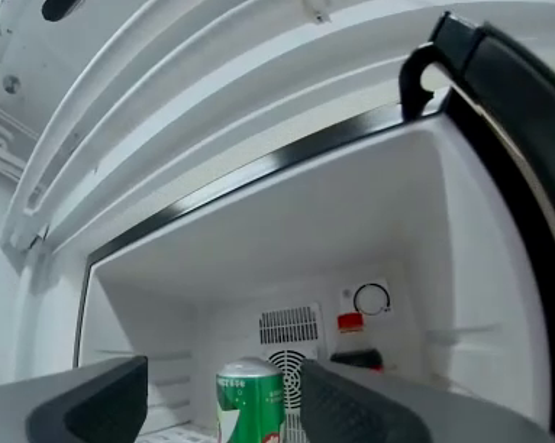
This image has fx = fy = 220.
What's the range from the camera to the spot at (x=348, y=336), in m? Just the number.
0.231
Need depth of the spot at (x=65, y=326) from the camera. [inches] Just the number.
37.7
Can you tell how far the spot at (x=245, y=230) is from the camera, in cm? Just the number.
18.4
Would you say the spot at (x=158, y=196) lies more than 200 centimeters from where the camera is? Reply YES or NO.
NO.
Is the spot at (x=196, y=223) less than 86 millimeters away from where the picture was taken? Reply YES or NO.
NO.
